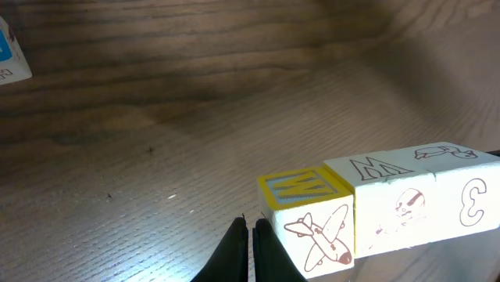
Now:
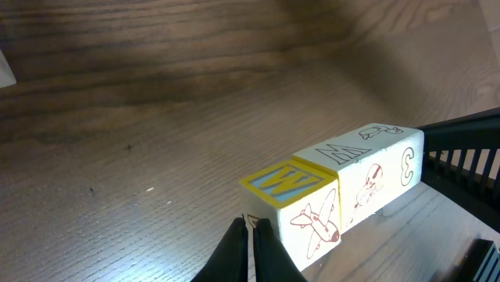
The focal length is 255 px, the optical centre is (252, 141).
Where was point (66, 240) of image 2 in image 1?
[81, 251]
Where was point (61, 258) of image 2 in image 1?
[75, 271]
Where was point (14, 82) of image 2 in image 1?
[29, 76]
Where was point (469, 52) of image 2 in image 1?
out of view
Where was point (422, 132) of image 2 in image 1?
moved
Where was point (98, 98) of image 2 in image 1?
[119, 95]
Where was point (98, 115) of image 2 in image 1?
[118, 114]
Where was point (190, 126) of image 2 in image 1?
[216, 128]
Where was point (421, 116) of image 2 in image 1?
[458, 120]
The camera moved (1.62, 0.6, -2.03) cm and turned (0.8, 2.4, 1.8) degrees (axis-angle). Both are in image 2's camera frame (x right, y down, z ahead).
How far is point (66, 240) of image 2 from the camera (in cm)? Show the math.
Same point in image 1: (81, 251)
Lens distortion: small
Corrected for the turn = (81, 251) rotated by (-0.8, -2.4, -1.8) degrees = (68, 264)
Disparity in y = 264 - 240 = 24 px
Pixels from centre = 264 - 141 = 123 px
Depth = (focal length * move down - pixels from centre * move ahead) / disparity = (255 * 0.6 - 123 * (-2.03)) / 24 = (153 - (-249.69)) / 24 = 402.69 / 24 = 16.8 cm
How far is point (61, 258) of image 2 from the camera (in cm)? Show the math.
Same point in image 1: (75, 271)
Lens distortion: small
Corrected for the turn = (75, 271) rotated by (-0.8, -2.4, -1.8) degrees = (62, 285)
Disparity in y = 285 - 258 = 27 px
Pixels from centre = 285 - 141 = 144 px
Depth = (focal length * move down - pixels from centre * move ahead) / disparity = (255 * 0.6 - 144 * (-2.03)) / 27 = (153 - (-292.32)) / 27 = 445.32 / 27 = 16.5 cm
